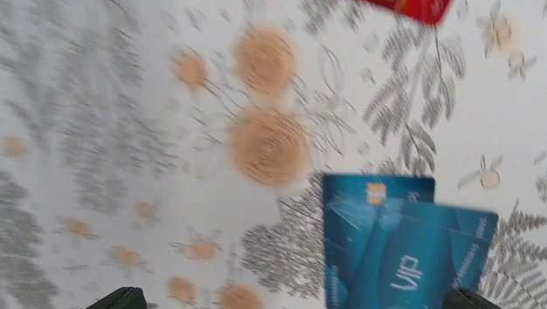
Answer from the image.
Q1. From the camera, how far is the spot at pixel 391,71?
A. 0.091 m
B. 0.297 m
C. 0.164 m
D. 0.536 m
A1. C

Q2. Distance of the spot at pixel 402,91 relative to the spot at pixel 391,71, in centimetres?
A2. 1.0 cm

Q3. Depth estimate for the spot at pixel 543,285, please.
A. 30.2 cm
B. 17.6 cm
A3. B

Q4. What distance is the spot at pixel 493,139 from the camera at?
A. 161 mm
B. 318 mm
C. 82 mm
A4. A

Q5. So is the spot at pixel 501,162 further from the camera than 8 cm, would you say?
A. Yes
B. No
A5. A

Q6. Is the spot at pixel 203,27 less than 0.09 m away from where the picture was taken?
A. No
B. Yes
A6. A

